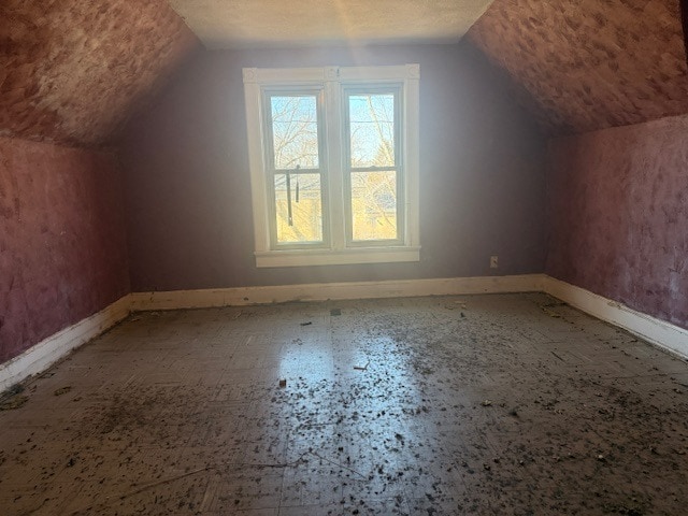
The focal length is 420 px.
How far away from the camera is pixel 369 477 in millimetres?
1684

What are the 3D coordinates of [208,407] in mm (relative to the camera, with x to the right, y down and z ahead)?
(-735, 811, 2262)

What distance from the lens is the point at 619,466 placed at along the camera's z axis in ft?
5.61

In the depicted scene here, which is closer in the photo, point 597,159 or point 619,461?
point 619,461

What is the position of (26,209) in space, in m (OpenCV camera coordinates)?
(-2.10, -0.32, 2.77)

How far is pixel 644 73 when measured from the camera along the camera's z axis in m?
2.50

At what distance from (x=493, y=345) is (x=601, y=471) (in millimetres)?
1357

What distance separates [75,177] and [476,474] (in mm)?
3491

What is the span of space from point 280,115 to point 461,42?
1.85 m

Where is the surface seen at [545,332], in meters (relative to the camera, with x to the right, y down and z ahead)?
(1.55, 0.58, 3.22)

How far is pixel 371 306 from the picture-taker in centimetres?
401

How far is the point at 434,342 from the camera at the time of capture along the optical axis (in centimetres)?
312

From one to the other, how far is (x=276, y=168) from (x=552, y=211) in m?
2.77

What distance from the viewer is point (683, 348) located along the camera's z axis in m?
2.69

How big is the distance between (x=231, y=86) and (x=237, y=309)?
2110 mm

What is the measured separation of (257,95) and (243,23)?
0.71 meters

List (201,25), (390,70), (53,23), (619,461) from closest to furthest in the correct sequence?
(619,461)
(53,23)
(201,25)
(390,70)

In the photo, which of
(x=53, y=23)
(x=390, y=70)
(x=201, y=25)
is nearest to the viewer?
(x=53, y=23)

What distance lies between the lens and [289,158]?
413 centimetres

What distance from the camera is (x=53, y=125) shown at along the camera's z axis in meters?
2.89

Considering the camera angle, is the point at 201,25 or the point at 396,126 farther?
the point at 396,126

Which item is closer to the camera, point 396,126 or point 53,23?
point 53,23

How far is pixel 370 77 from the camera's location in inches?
157
